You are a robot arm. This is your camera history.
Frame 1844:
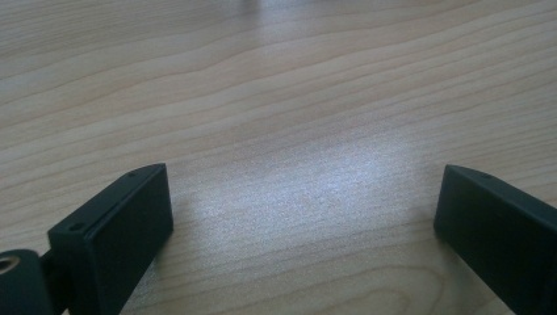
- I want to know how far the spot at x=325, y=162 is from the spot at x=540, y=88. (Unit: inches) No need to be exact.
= 4
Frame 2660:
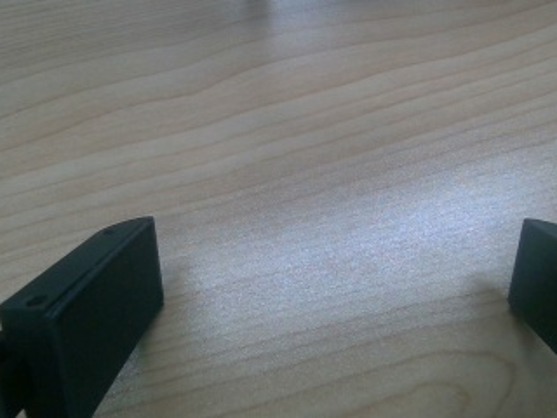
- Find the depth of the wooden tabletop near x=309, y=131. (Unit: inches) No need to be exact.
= 5
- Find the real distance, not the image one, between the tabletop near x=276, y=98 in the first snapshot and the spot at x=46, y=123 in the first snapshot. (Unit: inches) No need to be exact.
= 4
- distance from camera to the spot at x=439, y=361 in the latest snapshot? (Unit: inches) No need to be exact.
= 4
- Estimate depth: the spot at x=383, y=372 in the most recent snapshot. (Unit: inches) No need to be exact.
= 4
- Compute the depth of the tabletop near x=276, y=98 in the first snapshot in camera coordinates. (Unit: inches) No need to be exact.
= 5
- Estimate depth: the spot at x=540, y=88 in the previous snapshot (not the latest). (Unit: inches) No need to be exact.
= 5
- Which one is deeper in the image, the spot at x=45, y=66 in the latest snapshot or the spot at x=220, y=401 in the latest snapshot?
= spot at x=45, y=66 in the latest snapshot
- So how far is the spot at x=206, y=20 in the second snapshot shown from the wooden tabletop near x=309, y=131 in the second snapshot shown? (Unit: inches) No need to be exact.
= 3
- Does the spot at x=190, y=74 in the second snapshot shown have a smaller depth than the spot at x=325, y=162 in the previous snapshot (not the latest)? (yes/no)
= No.
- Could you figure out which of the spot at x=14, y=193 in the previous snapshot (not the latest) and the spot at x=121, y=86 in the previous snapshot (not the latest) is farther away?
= spot at x=121, y=86 in the previous snapshot (not the latest)
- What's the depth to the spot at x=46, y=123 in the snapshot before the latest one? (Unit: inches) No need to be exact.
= 5
